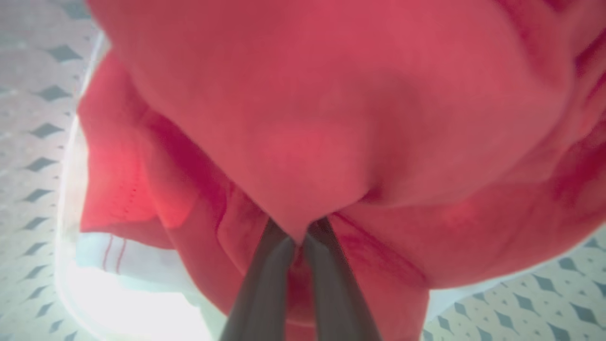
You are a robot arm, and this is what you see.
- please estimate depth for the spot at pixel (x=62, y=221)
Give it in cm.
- Approx. 12.0 centimetres
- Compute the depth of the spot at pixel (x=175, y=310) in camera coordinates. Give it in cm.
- Approx. 15.2 centimetres
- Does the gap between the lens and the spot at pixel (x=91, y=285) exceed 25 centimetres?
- No
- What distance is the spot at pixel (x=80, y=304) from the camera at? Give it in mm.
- Approx. 137 millimetres
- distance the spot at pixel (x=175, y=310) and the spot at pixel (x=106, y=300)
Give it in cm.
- Approx. 4.3 centimetres
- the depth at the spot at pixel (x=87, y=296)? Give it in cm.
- Approx. 13.8 centimetres
